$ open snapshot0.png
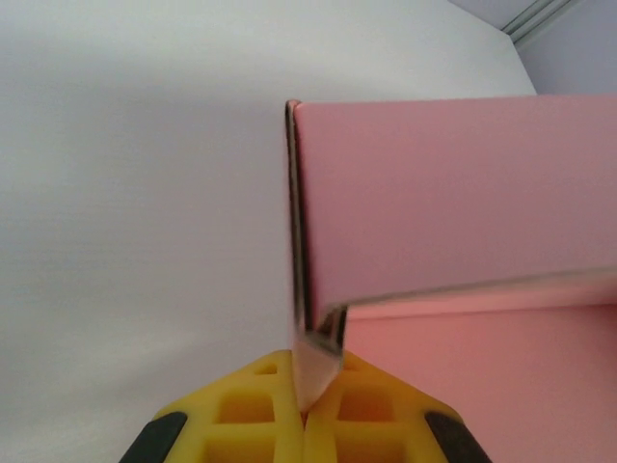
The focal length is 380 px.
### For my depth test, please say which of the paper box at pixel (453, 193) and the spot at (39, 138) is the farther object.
The spot at (39, 138)

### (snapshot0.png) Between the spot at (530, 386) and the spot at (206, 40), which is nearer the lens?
The spot at (530, 386)

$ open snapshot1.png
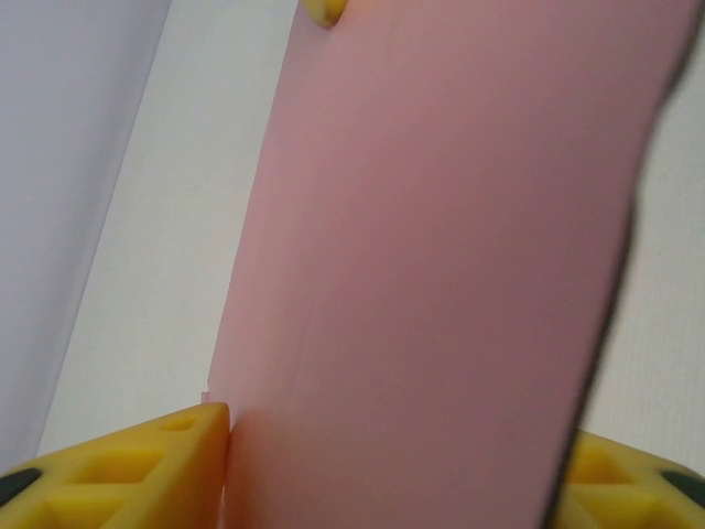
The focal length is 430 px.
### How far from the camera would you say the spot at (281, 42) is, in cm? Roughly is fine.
~39 centimetres

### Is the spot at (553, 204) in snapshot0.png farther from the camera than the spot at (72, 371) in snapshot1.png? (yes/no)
No

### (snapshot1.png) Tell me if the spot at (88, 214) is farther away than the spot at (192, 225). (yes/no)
Yes

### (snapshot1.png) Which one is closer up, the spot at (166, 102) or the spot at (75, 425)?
The spot at (75, 425)

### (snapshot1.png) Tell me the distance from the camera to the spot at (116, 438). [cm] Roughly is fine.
~7 centimetres

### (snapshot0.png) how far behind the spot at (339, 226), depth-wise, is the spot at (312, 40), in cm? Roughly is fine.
~27 centimetres

